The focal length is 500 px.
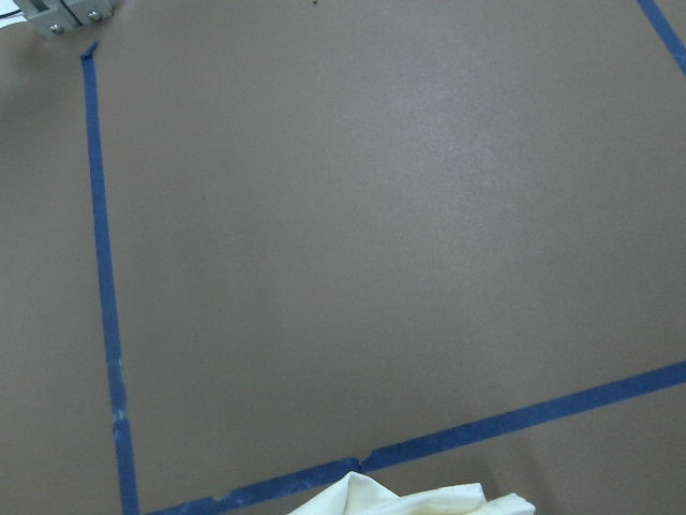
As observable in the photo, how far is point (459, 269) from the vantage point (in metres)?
0.29

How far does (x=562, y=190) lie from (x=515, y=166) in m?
0.03

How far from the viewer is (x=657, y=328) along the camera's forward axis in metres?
0.26

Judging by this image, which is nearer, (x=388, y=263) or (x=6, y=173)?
(x=388, y=263)

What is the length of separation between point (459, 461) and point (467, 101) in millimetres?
223

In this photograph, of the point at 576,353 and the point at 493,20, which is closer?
the point at 576,353

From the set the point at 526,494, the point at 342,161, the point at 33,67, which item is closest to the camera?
the point at 526,494

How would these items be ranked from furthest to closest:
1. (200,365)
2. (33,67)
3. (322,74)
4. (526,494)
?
(33,67) → (322,74) → (200,365) → (526,494)

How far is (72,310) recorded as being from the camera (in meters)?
0.32

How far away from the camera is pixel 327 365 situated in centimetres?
28.4

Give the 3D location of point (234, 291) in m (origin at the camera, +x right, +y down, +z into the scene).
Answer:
(-0.069, 0.022, 0.309)

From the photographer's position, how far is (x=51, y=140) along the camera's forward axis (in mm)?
373

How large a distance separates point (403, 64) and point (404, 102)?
1.24 inches

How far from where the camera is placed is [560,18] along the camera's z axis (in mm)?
341

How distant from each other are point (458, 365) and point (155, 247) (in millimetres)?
206

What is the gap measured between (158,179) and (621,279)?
0.984ft

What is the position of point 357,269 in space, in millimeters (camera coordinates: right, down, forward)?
(8, 8, 301)

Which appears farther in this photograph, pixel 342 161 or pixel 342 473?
pixel 342 161

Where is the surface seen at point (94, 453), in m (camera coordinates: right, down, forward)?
(-0.145, 0.114, 0.286)

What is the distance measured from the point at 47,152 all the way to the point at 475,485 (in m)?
0.37

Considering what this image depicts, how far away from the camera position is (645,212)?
0.939ft

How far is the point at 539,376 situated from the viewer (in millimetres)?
265

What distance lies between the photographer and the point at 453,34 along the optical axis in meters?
0.35
